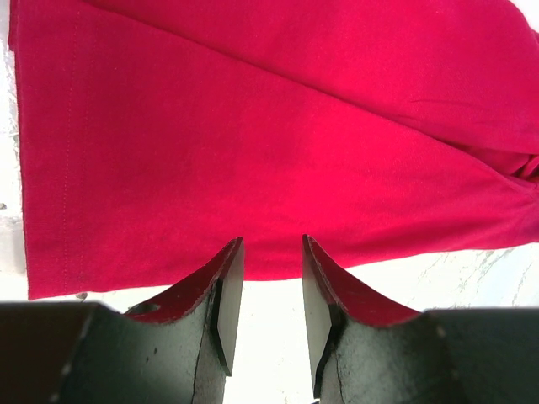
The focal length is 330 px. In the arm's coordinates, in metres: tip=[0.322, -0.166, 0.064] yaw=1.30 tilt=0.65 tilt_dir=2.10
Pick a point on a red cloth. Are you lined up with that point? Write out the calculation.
Red cloth: at (369, 126)
Spot straight below the gripper: (228, 201)
Gap right in the picture ≈ 0.096 m
Gap up in the picture ≈ 0.035 m
Picture right, in the arm's axes = (cos(yaw), sin(yaw)) = (cos(1.30), sin(1.30)) = (0.267, 0.964)
Picture up, in the arm's axes = (-sin(yaw), cos(yaw)) = (-0.964, 0.267)
Move = gap right × picture right + gap up × picture up = 0.096 × (0.267, 0.964) + 0.035 × (-0.964, 0.267) = (-0.008, 0.102) m
Target = tip + move = (0.322, -0.166) + (-0.008, 0.102) = (0.314, -0.064) m
Length of the move = √((-0.008)² + 0.102²) = 0.102 m
Lined up (within 0.02 m)? 0.102 ≥ 0.02, so no
